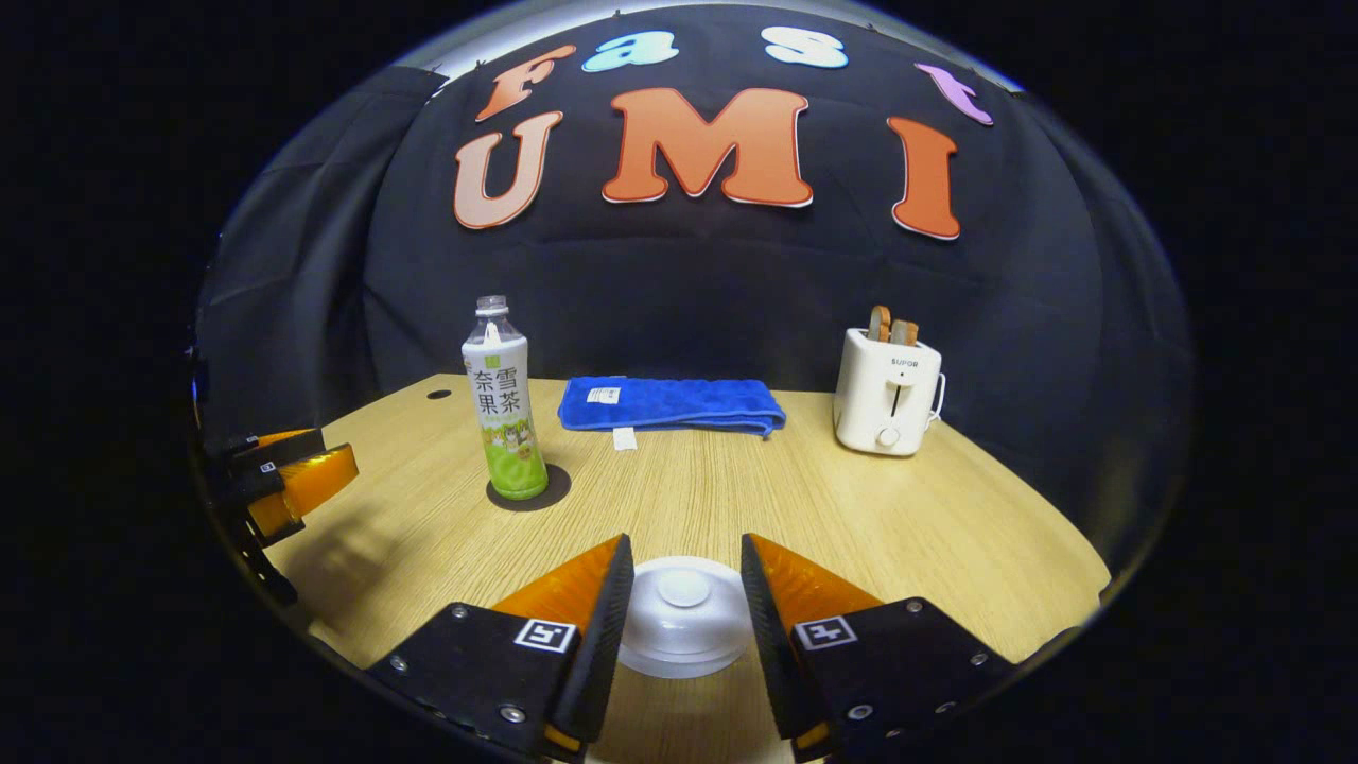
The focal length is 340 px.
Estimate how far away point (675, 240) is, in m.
0.577
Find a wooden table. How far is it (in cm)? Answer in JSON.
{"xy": [870, 520], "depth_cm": 29.7}
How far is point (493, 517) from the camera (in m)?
0.282
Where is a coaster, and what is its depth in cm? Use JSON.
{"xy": [556, 490], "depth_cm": 34.2}
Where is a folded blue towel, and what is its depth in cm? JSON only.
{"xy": [671, 404], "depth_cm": 55.5}
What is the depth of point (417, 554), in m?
0.203
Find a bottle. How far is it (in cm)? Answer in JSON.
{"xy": [503, 404], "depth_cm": 26.2}
